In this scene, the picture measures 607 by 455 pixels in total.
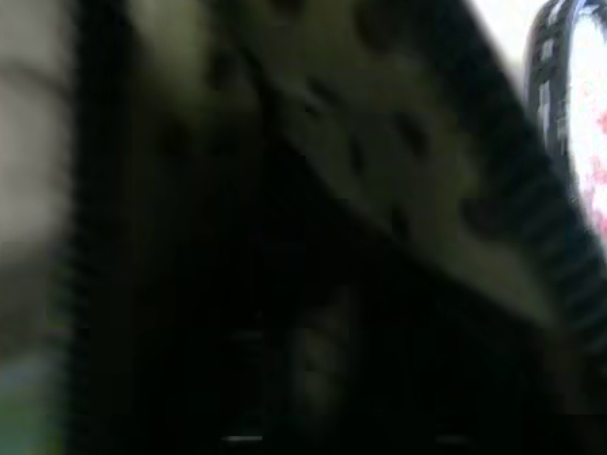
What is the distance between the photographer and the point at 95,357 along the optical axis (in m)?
0.067

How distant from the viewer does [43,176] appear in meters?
0.098

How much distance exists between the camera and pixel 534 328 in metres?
0.058

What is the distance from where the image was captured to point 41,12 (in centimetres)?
8.9

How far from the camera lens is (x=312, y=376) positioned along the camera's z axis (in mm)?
81

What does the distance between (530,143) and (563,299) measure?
1.5cm

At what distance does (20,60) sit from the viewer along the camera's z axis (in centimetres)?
9.0

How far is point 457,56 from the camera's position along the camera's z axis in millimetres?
75

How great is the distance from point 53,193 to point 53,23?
0.104 ft

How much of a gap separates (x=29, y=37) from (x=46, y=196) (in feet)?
0.096

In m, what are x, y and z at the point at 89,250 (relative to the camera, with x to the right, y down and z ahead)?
(-0.031, 0.003, 0.075)

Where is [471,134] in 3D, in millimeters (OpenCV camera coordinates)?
(21, -12, 70)

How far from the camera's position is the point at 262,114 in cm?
8.4

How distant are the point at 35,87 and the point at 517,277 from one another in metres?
0.087

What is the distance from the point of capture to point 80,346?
6.6 cm

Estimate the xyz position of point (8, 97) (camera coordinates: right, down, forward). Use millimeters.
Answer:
(-54, -24, 92)
